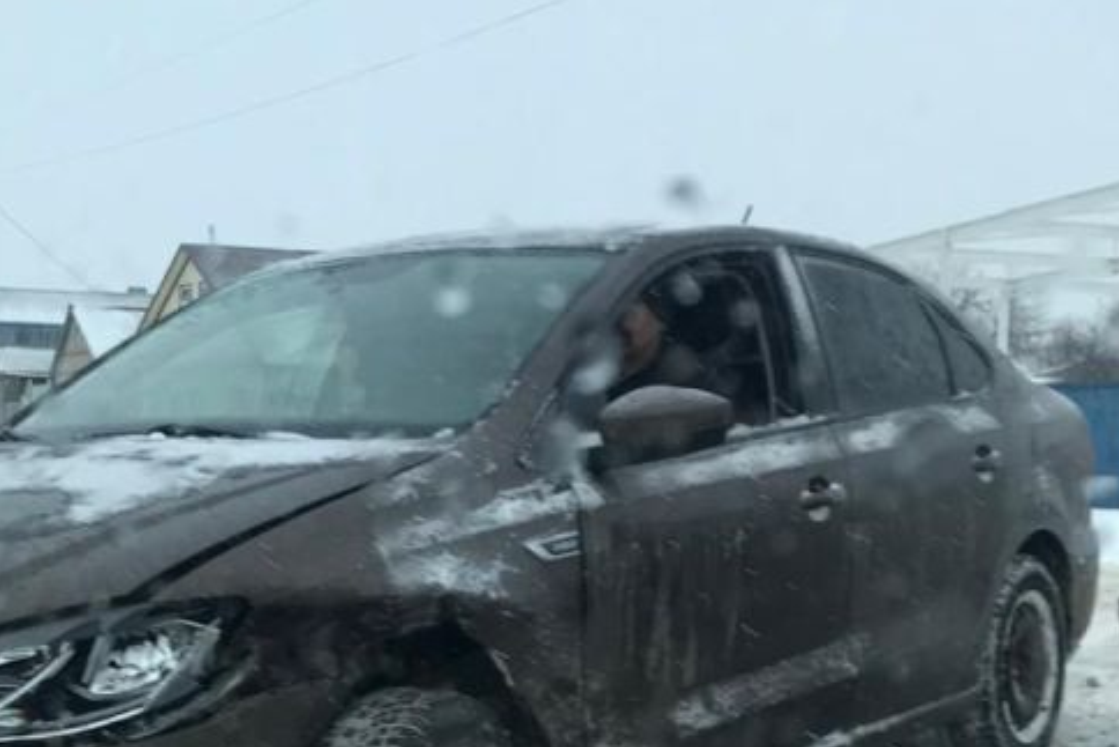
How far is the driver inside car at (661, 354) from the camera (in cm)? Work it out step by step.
Edge pixels: (609, 389), (713, 389)
Actual span ~ 24.9 cm
Apparent span = 713 - 609 = 104 px
Focal length ~ 1920 px
Distance from the camera = focal length * actual span / apparent span = 1920 * 24.9 / 104 = 459.7 cm
